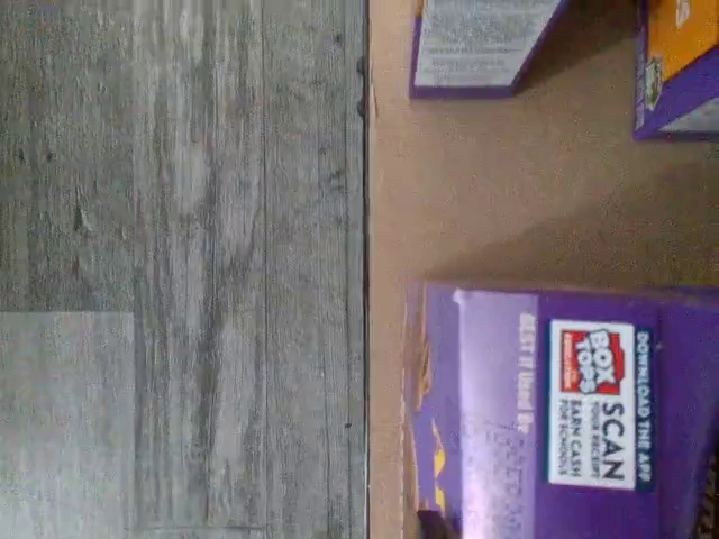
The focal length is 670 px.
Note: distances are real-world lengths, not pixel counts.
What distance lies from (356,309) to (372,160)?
102 millimetres

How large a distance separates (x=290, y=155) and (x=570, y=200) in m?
0.16

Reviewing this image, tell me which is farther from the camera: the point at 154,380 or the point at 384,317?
the point at 154,380

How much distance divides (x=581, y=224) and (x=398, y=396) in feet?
0.39

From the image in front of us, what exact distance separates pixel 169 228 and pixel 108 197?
0.129ft

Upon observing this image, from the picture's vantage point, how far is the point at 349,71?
1.279ft

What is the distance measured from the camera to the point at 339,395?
391mm

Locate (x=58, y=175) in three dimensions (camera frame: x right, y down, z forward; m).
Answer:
(-0.179, -0.061, 0.394)

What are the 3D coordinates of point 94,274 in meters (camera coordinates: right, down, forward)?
(-0.158, -0.004, 0.394)

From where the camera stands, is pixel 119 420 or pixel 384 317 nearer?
pixel 384 317

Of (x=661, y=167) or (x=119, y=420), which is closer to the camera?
(x=661, y=167)

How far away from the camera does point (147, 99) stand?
0.39 metres

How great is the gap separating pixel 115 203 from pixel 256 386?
0.438 ft

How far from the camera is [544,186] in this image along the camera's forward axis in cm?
31.7

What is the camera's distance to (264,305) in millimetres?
392

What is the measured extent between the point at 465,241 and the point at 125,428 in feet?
0.74

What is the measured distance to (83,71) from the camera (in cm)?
39.3

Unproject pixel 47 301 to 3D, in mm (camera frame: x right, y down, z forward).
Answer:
(-186, 11, 394)

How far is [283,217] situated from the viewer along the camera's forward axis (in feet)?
1.28

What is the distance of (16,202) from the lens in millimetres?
395

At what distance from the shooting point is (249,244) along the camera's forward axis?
392 millimetres
